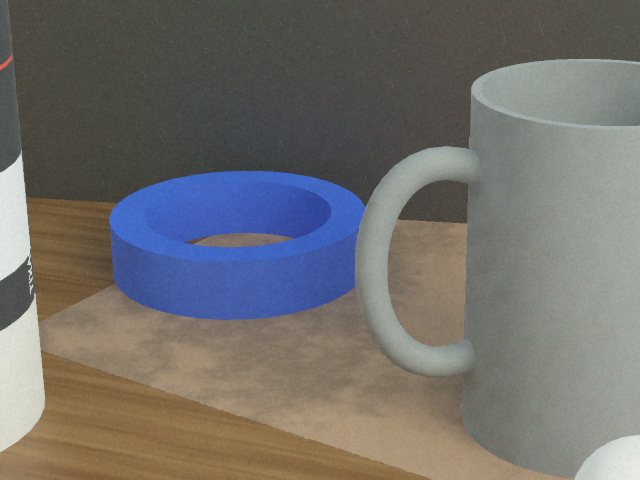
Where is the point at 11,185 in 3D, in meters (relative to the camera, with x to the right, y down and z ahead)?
(-0.094, -0.017, 0.428)

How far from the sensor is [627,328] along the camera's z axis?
15.92 inches

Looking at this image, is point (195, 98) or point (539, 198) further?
point (195, 98)

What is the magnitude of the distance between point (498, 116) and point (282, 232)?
22.4cm

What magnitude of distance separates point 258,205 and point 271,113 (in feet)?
0.14

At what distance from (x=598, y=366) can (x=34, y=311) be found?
0.18m

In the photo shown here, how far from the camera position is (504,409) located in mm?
428

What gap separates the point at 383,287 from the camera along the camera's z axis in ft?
1.39

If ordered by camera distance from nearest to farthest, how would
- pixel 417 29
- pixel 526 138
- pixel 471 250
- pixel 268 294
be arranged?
1. pixel 526 138
2. pixel 471 250
3. pixel 268 294
4. pixel 417 29

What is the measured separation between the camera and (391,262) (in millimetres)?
582

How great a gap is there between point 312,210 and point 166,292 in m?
0.09

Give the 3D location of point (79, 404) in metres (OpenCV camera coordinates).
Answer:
(-0.081, 0.055, 0.471)

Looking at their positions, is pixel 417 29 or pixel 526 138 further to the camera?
pixel 417 29

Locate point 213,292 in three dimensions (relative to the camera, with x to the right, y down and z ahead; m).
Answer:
(-0.040, 0.020, 0.528)

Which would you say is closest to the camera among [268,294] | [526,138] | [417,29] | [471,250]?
[526,138]

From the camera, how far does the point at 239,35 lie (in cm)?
61.1

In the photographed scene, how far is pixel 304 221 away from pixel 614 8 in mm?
156

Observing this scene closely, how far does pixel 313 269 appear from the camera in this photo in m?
0.54

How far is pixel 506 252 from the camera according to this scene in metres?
0.41

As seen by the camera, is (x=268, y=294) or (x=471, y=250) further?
(x=268, y=294)

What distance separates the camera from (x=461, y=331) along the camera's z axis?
520 mm

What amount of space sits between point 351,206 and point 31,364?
0.17 m

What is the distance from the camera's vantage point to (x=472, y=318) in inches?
17.11
